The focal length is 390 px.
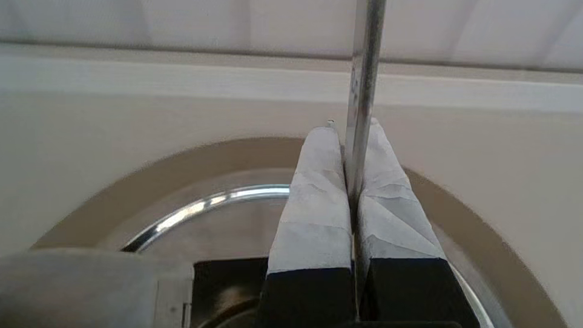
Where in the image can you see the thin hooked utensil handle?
(367,22)

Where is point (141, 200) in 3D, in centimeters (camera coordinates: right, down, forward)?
(-9.2, 2.2, 24.6)

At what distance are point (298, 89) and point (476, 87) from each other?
14.1 cm

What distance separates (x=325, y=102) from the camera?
30.8cm

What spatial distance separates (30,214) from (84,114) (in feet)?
0.276

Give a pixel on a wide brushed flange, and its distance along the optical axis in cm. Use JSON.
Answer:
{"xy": [163, 167], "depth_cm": 26.2}

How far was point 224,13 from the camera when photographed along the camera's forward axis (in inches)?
11.28

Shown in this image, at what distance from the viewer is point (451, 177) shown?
0.872ft

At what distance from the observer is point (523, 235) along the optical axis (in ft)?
0.790

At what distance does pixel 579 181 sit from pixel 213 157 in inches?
10.13

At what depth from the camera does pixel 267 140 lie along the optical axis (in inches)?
10.98

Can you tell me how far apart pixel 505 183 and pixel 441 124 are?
0.063 m

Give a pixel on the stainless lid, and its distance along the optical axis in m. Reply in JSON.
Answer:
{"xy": [235, 227], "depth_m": 0.239}

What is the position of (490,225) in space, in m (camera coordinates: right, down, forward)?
(0.127, 0.039, 0.244)

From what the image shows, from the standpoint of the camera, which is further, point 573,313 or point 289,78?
point 289,78

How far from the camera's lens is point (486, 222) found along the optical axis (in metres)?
0.246

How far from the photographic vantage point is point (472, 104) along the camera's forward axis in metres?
0.307

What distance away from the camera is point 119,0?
0.279 meters
